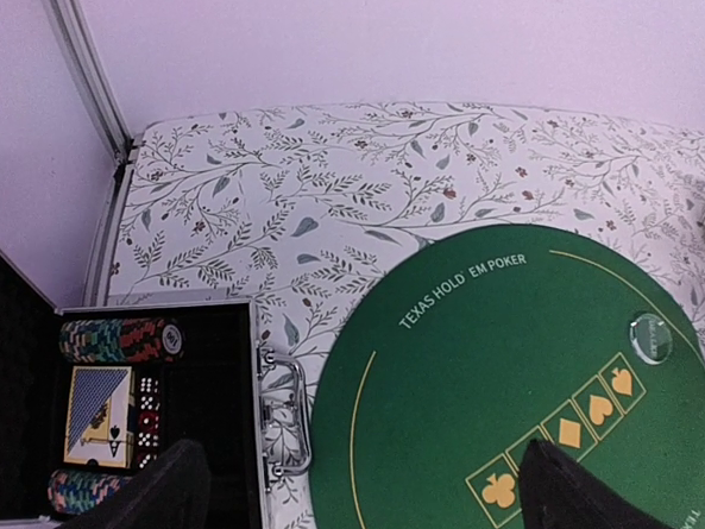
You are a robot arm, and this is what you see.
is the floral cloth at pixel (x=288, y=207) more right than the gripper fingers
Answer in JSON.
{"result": false}
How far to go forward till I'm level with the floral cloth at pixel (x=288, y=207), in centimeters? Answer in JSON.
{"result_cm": 35.8}
